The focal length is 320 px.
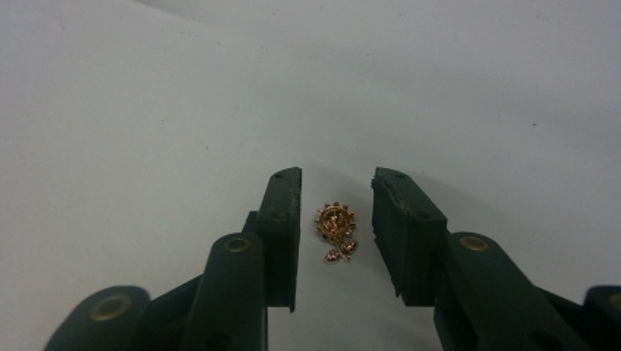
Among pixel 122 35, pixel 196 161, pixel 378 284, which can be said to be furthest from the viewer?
pixel 122 35

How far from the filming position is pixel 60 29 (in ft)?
0.535

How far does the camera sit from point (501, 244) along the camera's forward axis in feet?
0.364

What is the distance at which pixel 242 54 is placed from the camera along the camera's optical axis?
144 mm

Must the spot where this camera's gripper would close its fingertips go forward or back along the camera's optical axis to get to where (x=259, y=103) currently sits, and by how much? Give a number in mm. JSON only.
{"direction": "forward", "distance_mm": 24}

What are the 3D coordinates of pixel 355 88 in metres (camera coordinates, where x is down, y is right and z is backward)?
(-0.036, 0.019, -0.132)

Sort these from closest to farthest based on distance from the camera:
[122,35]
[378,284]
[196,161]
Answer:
[378,284] < [196,161] < [122,35]

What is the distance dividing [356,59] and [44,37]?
16.1cm

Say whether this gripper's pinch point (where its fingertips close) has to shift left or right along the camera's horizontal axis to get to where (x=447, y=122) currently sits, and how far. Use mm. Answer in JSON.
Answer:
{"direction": "right", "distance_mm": 45}

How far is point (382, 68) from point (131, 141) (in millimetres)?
115

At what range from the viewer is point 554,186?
0.113 metres

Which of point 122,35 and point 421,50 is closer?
point 421,50

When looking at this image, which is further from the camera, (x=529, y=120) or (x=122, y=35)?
(x=122, y=35)

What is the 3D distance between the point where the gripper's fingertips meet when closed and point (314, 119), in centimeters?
3.6

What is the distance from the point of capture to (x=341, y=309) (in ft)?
0.372

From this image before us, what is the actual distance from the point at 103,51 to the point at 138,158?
2.45 inches

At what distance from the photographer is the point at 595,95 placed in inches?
4.64

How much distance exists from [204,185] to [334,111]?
62mm

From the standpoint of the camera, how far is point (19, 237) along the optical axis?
0.139m

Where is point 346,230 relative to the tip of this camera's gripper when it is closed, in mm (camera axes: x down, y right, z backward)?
(14, 5, -5)

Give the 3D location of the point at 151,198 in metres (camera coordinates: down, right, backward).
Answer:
(0.010, -0.067, -0.134)

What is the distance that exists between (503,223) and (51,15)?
0.768 feet

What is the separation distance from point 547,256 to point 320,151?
0.289ft

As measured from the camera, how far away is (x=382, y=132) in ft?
0.414

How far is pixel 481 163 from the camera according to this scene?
118mm

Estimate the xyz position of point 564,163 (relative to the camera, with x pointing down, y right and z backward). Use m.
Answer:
(-0.004, 0.092, -0.114)
